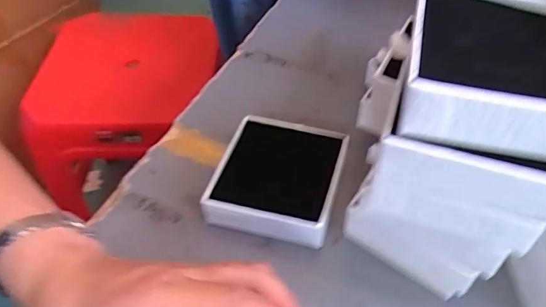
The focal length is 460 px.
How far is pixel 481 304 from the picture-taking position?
1.004ft

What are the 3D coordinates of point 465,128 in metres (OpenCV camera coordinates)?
(0.083, -0.011, 0.186)

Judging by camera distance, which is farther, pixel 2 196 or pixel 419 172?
pixel 2 196

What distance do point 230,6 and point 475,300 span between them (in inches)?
20.08

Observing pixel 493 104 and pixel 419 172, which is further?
pixel 419 172

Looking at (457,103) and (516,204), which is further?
(516,204)

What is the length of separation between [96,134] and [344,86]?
1.651 ft

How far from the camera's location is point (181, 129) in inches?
16.75

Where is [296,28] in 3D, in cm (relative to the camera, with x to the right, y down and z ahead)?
(2.8, -14.5, 52.1)

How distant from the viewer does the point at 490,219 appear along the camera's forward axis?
0.214m

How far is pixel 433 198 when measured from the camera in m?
0.219

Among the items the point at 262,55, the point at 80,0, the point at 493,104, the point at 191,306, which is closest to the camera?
the point at 493,104

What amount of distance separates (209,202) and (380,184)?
149 millimetres

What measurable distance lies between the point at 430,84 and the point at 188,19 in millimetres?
828

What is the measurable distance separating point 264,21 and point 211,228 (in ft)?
0.896

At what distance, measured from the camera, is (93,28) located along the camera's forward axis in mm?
977

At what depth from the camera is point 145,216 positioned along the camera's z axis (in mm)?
370

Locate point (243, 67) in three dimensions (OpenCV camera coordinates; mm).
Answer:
(-28, -90, 478)

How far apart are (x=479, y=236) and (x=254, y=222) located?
0.539 ft

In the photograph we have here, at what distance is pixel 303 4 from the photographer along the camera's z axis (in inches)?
21.87

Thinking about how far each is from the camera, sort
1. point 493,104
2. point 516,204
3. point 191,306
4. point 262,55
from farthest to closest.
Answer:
point 262,55 → point 191,306 → point 516,204 → point 493,104

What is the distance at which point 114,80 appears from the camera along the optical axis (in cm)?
88.1

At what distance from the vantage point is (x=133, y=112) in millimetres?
808
